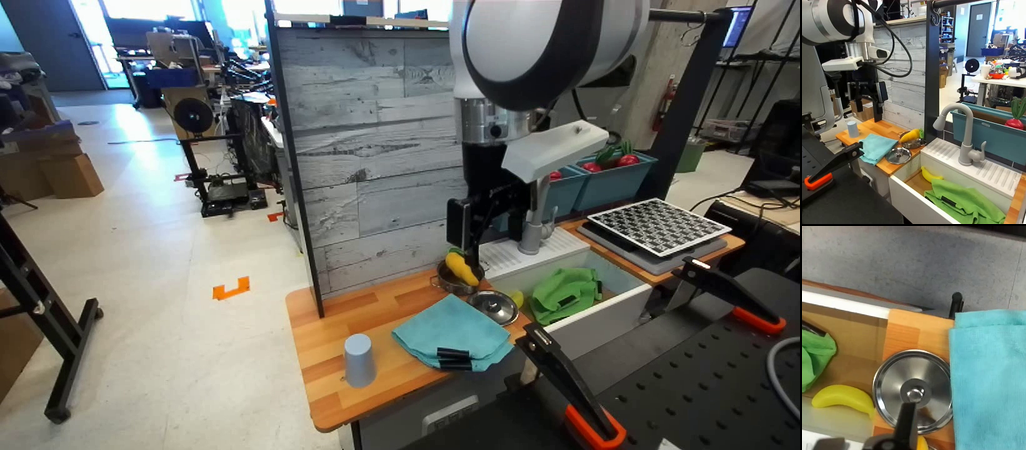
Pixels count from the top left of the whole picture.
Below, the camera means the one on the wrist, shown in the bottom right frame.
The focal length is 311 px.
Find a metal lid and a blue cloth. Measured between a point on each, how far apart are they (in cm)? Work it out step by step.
Metal lid: at (914, 374), depth ~ 35.5 cm
Blue cloth: at (1018, 395), depth ~ 34.4 cm
Offset in the image plane ~ 11.9 cm
Depth offset = 35.5 - 34.4 = 1.1 cm
Straight-line distance = sqrt(offset in the image plane**2 + depth offset**2) = sqrt(11.9**2 + 1.1**2) = 12.0 cm
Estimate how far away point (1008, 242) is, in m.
0.892
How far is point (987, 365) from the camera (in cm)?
34.5
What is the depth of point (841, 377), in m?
0.471
